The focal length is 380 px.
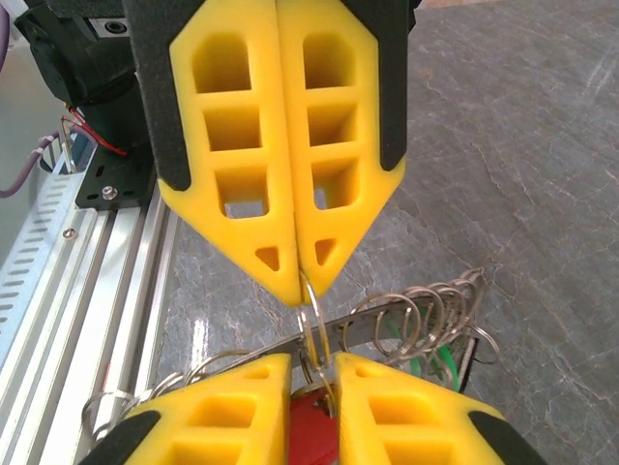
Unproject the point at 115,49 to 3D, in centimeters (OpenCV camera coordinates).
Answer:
(-16.6, -15.1, 31.5)

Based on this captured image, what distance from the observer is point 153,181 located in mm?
367

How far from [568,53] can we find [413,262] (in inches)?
14.57

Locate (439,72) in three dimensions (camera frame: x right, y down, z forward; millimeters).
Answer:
(152, -189, 453)

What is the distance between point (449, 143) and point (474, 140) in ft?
0.084

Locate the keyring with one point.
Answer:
(372,325)

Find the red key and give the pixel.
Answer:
(311,426)

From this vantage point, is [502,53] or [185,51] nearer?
[185,51]

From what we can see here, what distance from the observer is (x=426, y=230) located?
314 mm

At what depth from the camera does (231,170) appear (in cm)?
7.5

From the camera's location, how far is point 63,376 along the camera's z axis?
0.262m

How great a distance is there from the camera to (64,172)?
0.394 meters

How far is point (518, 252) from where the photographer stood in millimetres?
294

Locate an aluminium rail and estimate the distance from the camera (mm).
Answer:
[87,281], 308 mm

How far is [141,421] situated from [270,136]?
0.181 feet

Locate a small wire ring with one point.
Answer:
(311, 320)

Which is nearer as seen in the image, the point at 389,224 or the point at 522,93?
the point at 389,224

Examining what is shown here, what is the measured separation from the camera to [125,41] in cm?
31.6

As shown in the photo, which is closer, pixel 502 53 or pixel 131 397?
pixel 131 397

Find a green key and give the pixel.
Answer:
(447,356)

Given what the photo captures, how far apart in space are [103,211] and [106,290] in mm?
89

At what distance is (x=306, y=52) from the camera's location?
7.6cm
